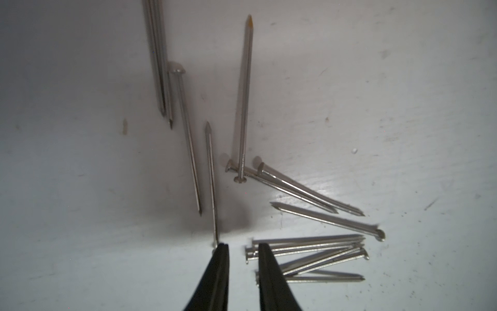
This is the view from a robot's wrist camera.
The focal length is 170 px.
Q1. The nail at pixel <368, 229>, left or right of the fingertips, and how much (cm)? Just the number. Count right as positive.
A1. +8.0

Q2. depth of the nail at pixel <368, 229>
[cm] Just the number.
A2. 11.4

